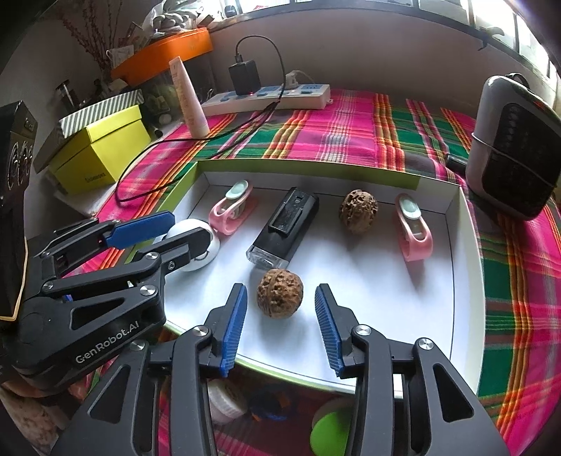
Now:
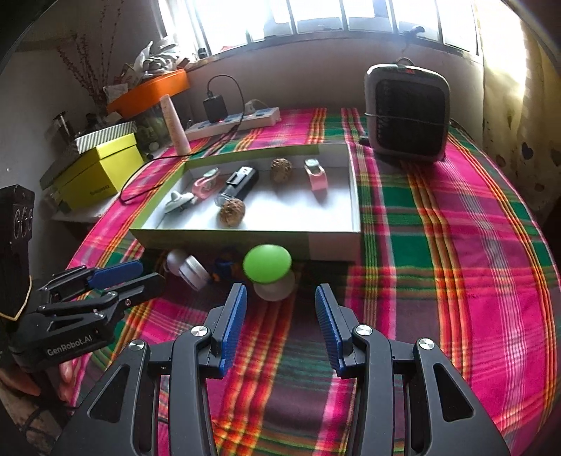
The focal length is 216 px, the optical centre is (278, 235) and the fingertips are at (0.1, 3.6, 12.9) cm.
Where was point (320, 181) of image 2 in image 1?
[425, 250]
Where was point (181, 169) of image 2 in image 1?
[192, 172]
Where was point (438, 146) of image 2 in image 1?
[539, 208]
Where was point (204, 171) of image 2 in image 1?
[228, 181]
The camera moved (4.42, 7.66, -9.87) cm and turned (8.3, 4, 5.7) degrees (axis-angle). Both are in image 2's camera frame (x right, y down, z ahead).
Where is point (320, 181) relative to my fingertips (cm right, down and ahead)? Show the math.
Match in image 1: (425, 250)
Lens distortion: too large to triangulate
Depth by eye ≈ 22.3 cm
Right of the camera ≈ 4.5 cm
Down from the camera ≈ -5.8 cm
From the fingertips = (right, down, depth) - fingertips = (4.5, -5.8, 22.3) - (0.1, 3.6, 12.9) = (4.4, -9.4, 9.4) cm
Between the fingers? no
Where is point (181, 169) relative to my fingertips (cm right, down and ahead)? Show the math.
Match in image 1: (192, 172)
Lens distortion: too large to triangulate
Depth by eye ≈ 29.1 cm
Right of the camera ≈ -14.7 cm
Down from the camera ≈ -9.9 cm
From the fingertips = (right, down, depth) - fingertips = (-14.7, -9.9, 29.1) - (0.1, 3.6, 12.9) = (-14.8, -13.5, 16.2) cm
Between the fingers? no
